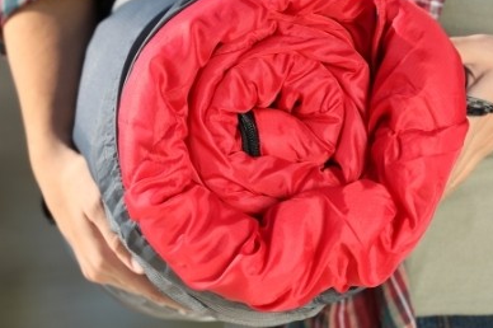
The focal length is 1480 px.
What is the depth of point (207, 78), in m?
0.901
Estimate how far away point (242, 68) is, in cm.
91.3
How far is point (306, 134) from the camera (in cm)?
92.5
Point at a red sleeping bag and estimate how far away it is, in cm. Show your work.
Pixel: (308, 127)
Edge pixels: (135, 219), (452, 48)
Size in the image = √((452 − 135)² + (219 − 48)²) = 360 px
True size ≈ 22.0 cm
Distance = focal length × true size / size in the image = 1480 × 22.0 / 360 = 90.4 cm
